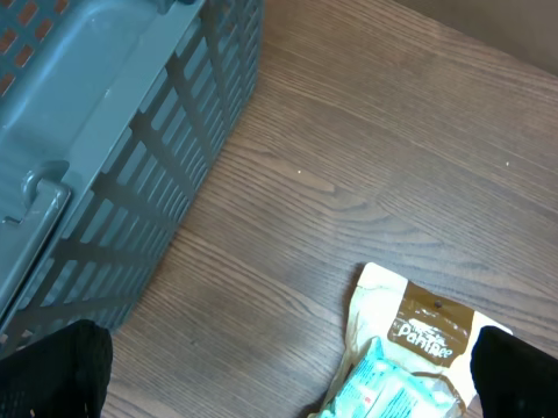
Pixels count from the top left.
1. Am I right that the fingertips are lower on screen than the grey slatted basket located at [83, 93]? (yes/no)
yes
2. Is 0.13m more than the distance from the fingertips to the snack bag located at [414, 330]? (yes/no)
no
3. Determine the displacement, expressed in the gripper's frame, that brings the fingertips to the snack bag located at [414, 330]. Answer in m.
right 0.119m, down 0.183m, forward 0.195m
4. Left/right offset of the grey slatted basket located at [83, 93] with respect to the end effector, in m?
left 0.229m
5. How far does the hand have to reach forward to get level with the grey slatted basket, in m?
0.363m
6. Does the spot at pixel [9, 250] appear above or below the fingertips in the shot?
above
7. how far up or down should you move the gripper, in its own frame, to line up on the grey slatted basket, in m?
up 0.004m
